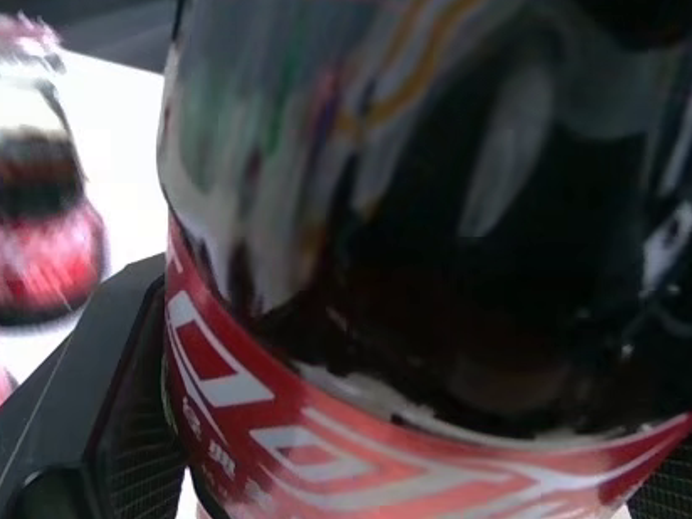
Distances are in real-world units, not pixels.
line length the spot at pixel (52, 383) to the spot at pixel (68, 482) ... 10 mm.
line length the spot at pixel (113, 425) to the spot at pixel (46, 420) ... 6 mm.
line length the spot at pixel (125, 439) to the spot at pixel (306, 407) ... 20 mm.
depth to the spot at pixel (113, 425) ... 61 mm.
